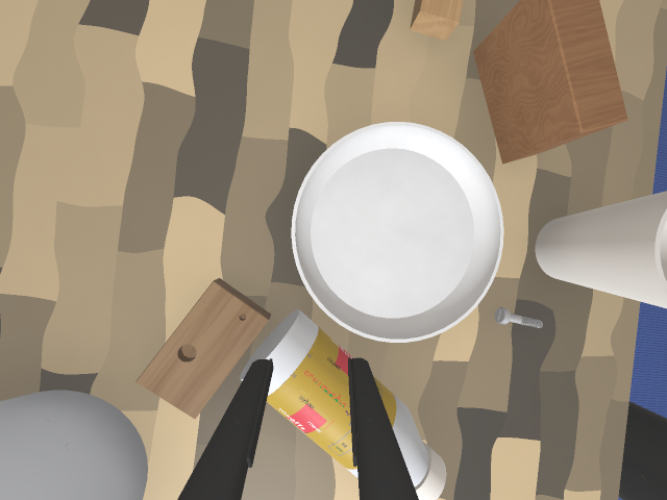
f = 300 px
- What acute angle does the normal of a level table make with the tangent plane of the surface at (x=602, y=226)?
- 7°
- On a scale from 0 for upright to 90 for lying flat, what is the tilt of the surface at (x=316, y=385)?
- 77°
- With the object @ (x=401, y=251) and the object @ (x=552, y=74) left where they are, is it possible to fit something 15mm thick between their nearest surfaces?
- Yes
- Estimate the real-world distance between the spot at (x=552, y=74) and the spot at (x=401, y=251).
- 127mm
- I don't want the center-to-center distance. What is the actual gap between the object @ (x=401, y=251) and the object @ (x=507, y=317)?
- 25mm
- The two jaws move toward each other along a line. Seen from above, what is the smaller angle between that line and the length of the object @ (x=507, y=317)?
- 14°
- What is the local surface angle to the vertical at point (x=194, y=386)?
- 90°
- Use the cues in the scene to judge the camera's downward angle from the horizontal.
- 82°
